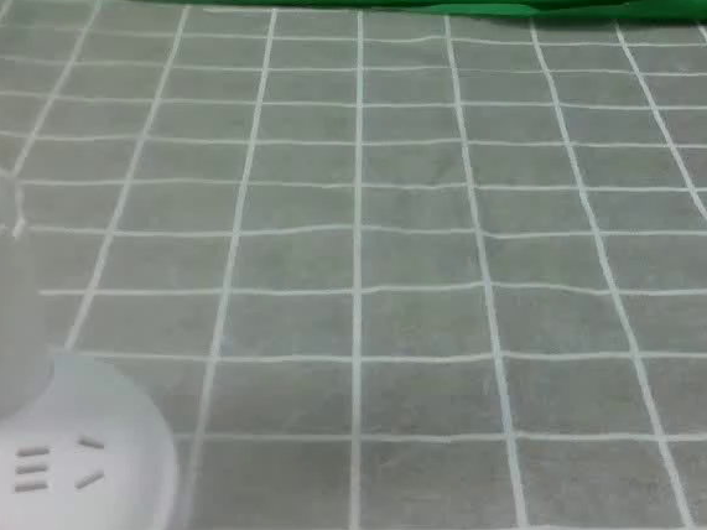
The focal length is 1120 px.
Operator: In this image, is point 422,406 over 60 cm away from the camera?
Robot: No.
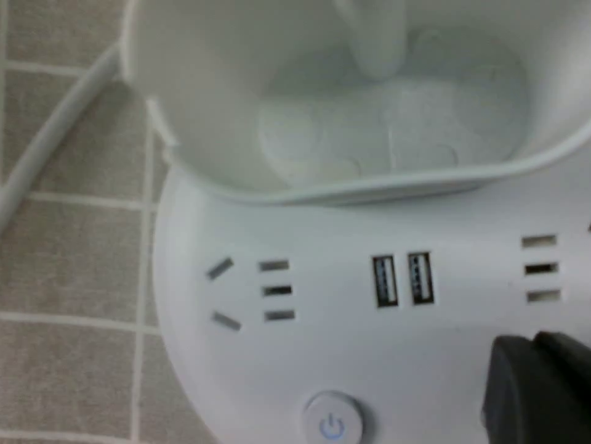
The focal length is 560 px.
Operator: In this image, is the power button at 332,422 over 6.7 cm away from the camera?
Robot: Yes.
